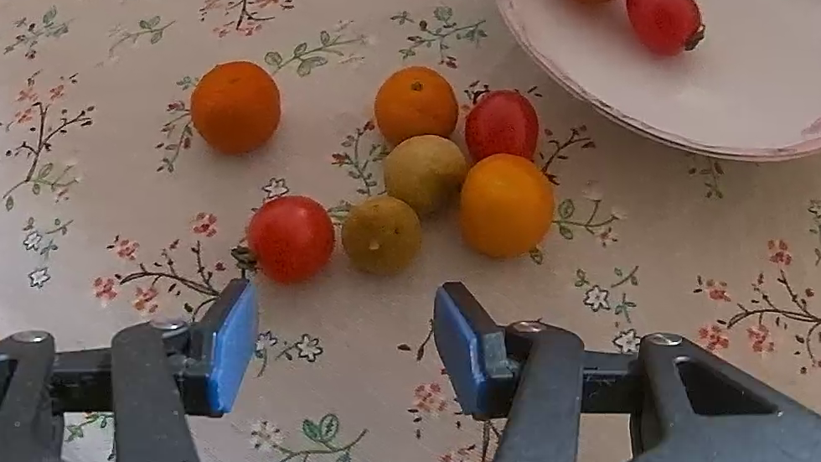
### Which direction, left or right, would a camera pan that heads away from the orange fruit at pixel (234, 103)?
right

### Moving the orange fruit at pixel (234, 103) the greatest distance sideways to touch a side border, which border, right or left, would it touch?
right

